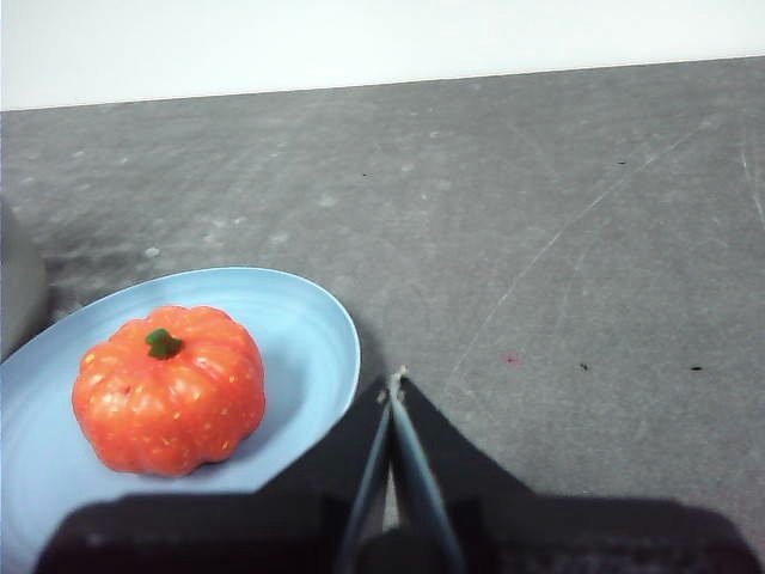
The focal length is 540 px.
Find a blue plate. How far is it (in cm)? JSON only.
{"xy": [304, 331], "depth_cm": 31.9}
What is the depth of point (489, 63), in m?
0.71
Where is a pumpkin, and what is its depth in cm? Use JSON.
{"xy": [169, 395], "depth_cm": 22.2}
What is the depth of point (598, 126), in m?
0.53
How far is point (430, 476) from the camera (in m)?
0.08
